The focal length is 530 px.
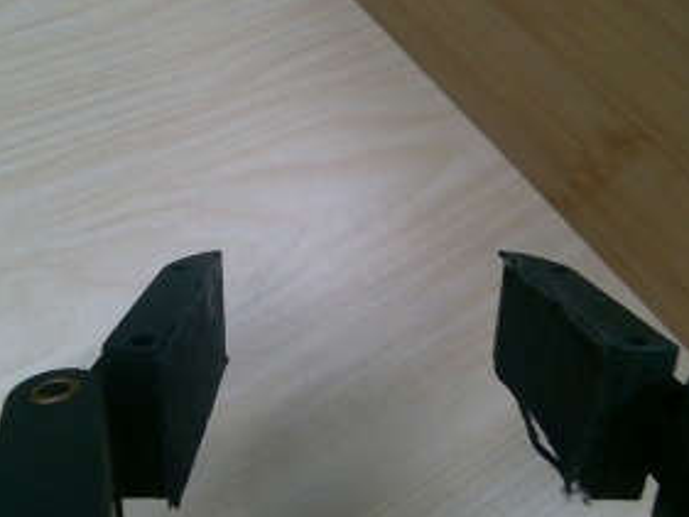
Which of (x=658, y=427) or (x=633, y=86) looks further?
(x=633, y=86)

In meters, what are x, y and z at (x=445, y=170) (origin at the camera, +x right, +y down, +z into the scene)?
(0.031, -0.027, 0.168)

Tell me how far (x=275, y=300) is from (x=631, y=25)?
0.104 meters

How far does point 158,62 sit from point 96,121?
3.2cm

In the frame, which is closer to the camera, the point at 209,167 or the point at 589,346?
the point at 589,346

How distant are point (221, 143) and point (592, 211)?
110 mm

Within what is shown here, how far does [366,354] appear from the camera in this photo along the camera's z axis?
13.3 centimetres

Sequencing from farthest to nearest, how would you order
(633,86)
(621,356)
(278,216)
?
(278,216)
(633,86)
(621,356)

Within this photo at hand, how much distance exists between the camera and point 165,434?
68 millimetres

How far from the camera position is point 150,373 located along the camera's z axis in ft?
0.220

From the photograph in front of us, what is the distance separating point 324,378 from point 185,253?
0.051m

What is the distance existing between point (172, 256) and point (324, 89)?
0.079 m

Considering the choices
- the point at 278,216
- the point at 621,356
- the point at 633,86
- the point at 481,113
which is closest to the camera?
the point at 621,356

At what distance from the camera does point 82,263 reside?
0.137 m

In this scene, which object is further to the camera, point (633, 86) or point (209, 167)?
point (209, 167)

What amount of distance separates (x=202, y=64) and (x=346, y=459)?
137 millimetres

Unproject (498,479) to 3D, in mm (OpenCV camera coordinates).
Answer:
(35, 50, 121)

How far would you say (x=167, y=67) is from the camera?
0.179 meters

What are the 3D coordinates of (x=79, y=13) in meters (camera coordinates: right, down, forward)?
(-0.096, -0.089, 0.189)

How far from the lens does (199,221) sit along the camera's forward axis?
5.83 inches

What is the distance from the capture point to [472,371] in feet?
0.439

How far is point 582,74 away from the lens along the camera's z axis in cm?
13.6

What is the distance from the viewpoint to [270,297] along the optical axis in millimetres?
138
